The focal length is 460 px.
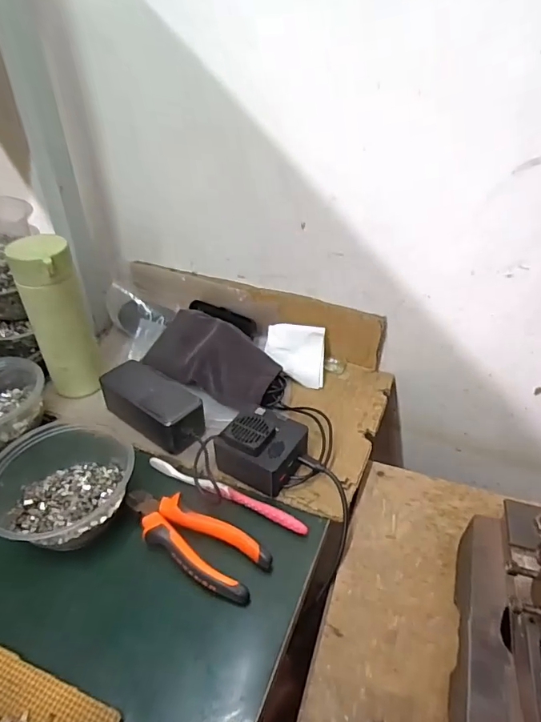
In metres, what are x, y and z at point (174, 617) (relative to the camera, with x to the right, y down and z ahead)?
(-0.081, 0.214, 0.382)

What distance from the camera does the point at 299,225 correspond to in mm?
549

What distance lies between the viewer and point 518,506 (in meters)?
0.40

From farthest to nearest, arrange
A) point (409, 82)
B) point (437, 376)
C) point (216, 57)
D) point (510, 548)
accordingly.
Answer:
1. point (437, 376)
2. point (216, 57)
3. point (409, 82)
4. point (510, 548)

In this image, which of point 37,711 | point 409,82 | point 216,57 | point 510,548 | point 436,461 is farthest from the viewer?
point 436,461

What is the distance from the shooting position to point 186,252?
25.58 inches

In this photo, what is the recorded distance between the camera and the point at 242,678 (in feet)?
1.16

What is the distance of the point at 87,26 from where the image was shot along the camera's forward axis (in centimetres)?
50.2

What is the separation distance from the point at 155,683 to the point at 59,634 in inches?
3.64

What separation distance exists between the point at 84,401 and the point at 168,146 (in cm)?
33.5

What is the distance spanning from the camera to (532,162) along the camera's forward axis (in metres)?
0.41

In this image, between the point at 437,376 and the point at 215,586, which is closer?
the point at 215,586

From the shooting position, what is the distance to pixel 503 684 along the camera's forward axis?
318 millimetres

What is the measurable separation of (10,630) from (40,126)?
50.3 centimetres

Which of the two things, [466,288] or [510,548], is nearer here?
[510,548]

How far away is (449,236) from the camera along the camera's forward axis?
0.48m

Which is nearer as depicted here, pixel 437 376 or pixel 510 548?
pixel 510 548

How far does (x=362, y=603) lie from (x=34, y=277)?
0.45m

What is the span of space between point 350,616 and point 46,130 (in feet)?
1.94

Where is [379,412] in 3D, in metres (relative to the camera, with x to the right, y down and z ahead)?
(0.133, 0.063, 0.557)

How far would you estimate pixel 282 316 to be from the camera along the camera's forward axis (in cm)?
62.0

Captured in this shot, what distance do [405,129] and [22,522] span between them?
52.2 cm

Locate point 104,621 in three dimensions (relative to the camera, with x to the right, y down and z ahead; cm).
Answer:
(-13.8, 21.7, 38.1)
